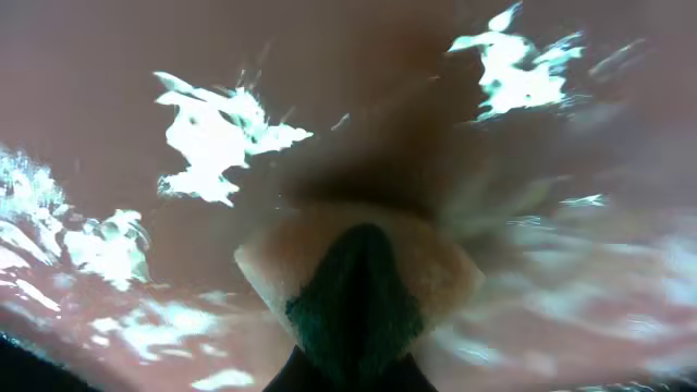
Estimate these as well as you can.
Depth of the sponge at <437, 271> from the viewer?
A) 79 mm
B) 22 mm
C) 41 mm
D) 12 mm
Answer: A
Is it the case that the spot at pixel <534, 308> lies farther from the camera than the spot at pixel <589, 56>?
A) Yes
B) No
Answer: A
How do the spot at pixel <225, 143> and the spot at pixel <596, 326> compare, which is closer to the camera?
A) the spot at pixel <596, 326>
B) the spot at pixel <225, 143>
Answer: B
Please tell me the depth of the spot at pixel <319, 184> as seen from the camera.
A) 139 mm
B) 78 mm
Answer: B
What is the depth value of the spot at pixel <237, 88>?
A) 108 mm
B) 271 mm
C) 68 mm
D) 171 mm
Answer: C
Estimate the camera's range to the spot at pixel <516, 150>.
A) 40 mm
B) 70 mm
C) 121 mm
Answer: B
